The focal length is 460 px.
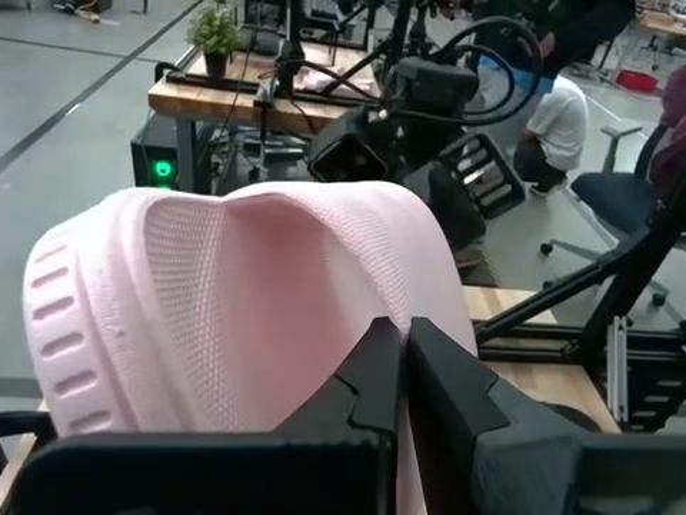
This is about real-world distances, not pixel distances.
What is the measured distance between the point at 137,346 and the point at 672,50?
17.382 feet

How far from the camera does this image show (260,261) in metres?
0.14

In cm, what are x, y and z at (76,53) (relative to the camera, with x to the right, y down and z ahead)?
(-249.7, -191.3, 446.0)

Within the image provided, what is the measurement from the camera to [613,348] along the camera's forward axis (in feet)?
2.25

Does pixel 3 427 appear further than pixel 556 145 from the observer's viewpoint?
No

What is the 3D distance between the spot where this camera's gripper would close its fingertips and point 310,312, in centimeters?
4.6

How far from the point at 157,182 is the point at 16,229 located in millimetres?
742

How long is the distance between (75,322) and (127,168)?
3.08 meters

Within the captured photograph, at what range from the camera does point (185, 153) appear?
1.88 m

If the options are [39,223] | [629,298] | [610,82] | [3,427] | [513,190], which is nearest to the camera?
[513,190]

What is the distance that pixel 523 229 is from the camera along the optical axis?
289.2cm

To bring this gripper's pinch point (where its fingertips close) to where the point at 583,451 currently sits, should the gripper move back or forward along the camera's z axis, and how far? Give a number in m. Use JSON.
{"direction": "back", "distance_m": 0.073}

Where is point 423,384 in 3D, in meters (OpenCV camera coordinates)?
(0.015, 0.023, 0.083)

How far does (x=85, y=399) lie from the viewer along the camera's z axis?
0.341ft

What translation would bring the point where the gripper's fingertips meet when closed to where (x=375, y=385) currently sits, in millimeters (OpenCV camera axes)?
(-11, 0, -38)

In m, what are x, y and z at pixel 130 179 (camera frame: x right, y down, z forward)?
(-1.233, -0.454, 2.758)

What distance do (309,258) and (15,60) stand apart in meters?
5.06

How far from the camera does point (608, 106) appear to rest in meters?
3.89

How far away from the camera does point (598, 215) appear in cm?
233.1

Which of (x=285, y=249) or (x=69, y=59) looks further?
(x=69, y=59)

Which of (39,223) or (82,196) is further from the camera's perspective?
(82,196)

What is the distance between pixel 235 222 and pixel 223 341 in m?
0.04

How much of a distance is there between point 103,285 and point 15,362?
1.92m

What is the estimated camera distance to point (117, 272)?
0.11 m

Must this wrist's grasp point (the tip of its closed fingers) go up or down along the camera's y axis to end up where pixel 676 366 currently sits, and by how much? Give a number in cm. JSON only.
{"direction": "down", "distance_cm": 17.0}

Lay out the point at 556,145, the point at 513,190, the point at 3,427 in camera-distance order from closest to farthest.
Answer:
the point at 513,190 < the point at 3,427 < the point at 556,145

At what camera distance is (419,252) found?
0.419 ft
